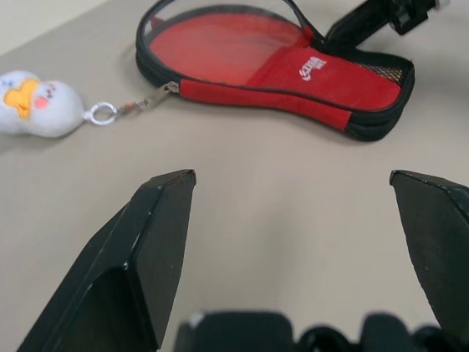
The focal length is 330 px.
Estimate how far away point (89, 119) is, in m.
0.282
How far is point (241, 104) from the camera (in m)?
0.282
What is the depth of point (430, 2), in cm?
27.6
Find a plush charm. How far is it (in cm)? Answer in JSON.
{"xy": [36, 107], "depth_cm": 24.8}
